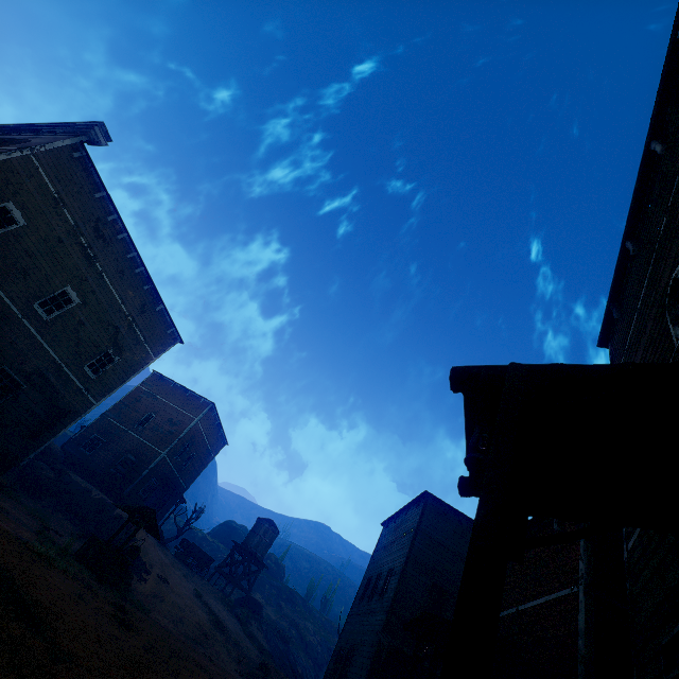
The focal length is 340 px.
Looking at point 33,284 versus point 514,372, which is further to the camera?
point 33,284

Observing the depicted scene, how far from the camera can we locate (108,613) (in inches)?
287

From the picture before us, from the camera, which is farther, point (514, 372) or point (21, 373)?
point (21, 373)

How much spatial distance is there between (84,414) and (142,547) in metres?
8.51

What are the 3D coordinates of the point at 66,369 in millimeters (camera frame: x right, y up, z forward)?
(-13906, -1539, 17281)

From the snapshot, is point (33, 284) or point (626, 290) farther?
point (33, 284)

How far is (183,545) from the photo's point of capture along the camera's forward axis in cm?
2956

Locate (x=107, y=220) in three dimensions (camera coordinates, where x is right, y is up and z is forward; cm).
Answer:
(-1179, 607, 1727)

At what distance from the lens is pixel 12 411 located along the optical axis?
51.5ft

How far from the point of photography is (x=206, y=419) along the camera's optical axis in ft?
111

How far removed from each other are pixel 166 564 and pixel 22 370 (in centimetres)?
1408

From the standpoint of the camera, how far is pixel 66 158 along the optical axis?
1520 cm

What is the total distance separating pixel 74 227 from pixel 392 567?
2391cm

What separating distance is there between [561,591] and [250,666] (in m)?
18.2

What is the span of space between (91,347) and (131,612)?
1361 cm

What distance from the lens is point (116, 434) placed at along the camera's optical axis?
30.9 m

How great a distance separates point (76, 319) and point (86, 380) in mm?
3419

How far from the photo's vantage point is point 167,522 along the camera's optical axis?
50.4 m

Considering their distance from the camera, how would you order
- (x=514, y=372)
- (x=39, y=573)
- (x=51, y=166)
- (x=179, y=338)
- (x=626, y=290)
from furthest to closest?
(x=179, y=338) > (x=51, y=166) > (x=626, y=290) > (x=39, y=573) > (x=514, y=372)

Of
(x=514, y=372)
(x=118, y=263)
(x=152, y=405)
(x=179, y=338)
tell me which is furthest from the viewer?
(x=152, y=405)

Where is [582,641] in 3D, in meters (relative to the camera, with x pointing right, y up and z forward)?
(4.56, -5.65, 6.36)

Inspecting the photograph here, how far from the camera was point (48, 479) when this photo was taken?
2100cm

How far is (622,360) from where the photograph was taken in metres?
7.91
